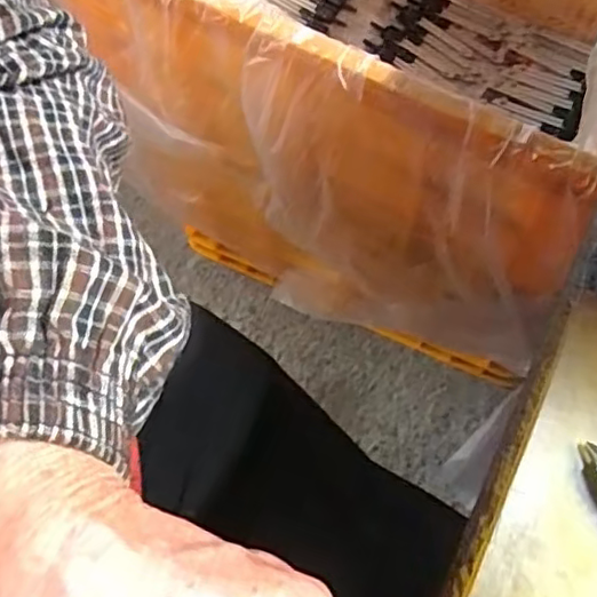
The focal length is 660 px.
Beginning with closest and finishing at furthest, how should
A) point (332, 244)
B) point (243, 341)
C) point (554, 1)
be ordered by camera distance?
point (243, 341) → point (332, 244) → point (554, 1)

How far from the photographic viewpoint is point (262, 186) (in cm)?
55.9

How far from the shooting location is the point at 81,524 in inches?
5.92

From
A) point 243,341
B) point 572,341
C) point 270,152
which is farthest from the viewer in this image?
point 270,152

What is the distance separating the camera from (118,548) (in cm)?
15.1

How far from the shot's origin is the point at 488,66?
2.178 ft

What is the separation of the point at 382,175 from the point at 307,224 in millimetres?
81

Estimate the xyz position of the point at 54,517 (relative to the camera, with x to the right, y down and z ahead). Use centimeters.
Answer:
(-5.1, 4.5, 14.9)

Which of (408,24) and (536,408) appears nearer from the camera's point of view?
(536,408)

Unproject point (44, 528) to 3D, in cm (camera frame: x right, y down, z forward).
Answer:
(-5.2, 4.6, 14.7)

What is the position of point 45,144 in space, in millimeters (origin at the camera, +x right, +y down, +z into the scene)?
(-83, -51, 217)

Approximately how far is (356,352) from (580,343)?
672mm

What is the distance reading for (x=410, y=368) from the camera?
2.828 feet

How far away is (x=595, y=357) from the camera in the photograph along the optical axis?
20.2 cm

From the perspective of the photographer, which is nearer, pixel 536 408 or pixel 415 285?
pixel 536 408

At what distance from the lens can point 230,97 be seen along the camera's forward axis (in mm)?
507

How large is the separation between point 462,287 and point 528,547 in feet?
1.158

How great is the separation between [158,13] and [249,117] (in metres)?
0.098

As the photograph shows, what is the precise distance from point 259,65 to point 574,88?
37.0 centimetres

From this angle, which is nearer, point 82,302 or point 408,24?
point 82,302

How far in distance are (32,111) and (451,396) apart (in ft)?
2.340

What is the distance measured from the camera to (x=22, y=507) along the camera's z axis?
150 mm

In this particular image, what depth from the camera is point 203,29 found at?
17.74 inches
